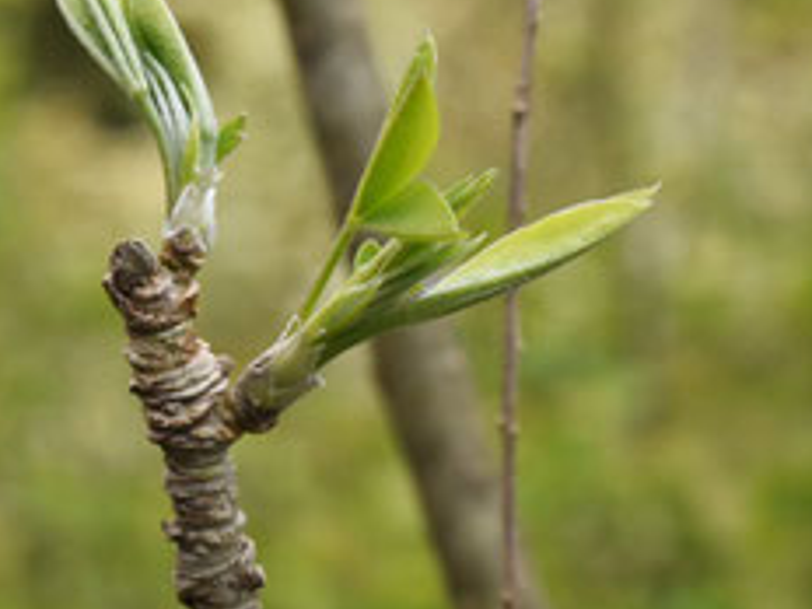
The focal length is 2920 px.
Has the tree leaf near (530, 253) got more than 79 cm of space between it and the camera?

No.

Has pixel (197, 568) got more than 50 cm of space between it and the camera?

No.

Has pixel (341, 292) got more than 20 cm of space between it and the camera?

Yes.

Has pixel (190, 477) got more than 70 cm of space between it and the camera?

No.

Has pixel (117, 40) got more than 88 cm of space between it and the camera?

No.

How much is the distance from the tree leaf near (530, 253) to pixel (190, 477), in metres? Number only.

0.057

